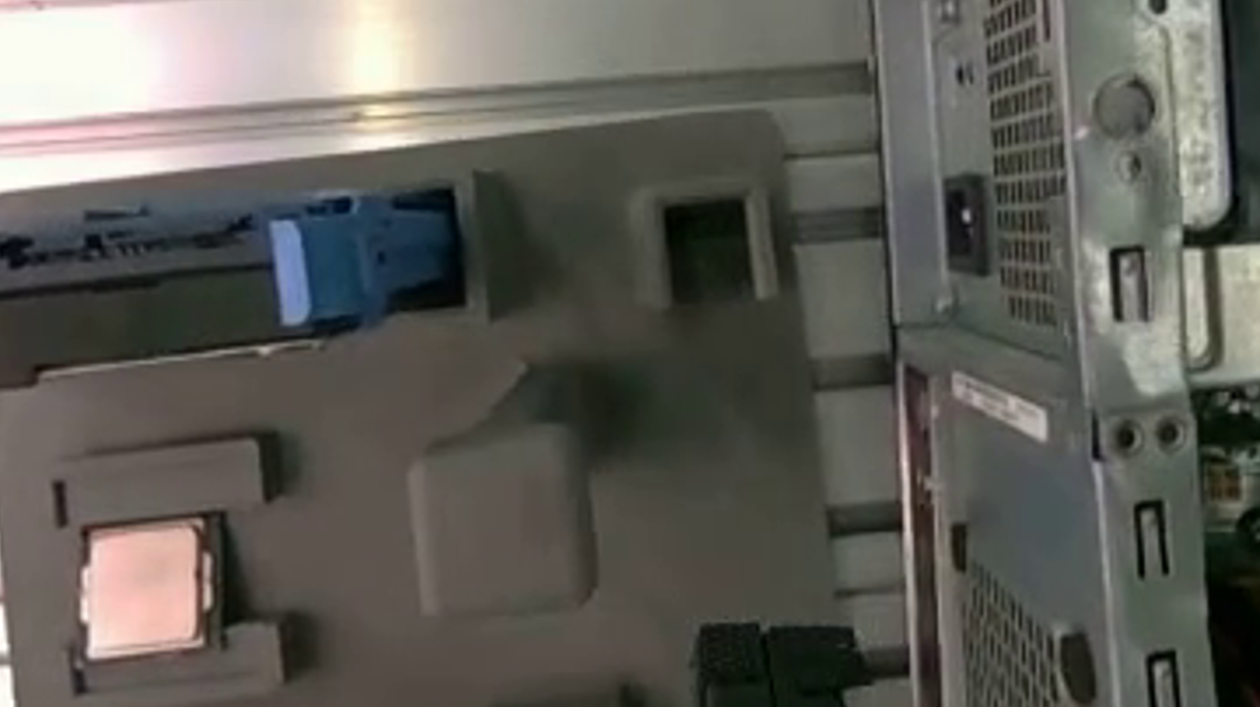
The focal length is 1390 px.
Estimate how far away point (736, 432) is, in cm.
37.1
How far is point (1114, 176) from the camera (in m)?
0.208
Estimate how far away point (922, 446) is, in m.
0.350
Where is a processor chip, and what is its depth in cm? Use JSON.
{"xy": [145, 575], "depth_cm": 35.5}
